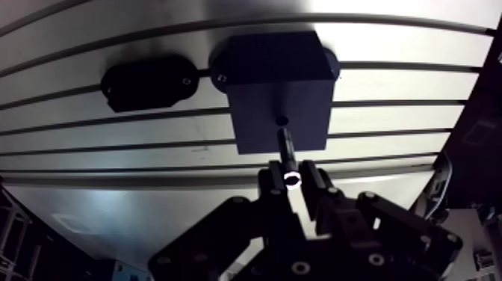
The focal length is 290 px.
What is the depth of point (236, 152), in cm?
35.5
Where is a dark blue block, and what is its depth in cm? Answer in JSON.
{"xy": [280, 81], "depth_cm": 18.6}
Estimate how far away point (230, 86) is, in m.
0.190
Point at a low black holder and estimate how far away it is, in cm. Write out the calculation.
Location: (149, 81)
Edges: (146, 58), (155, 108)
Span in pixels = √((155 − 146)² + (108 − 58)²) = 51 px
True span ≈ 4.8 cm
Depth = focal length × true span ÷ span in pixels = 290 × 4.8 ÷ 51 = 27.3 cm
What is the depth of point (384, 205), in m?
0.121
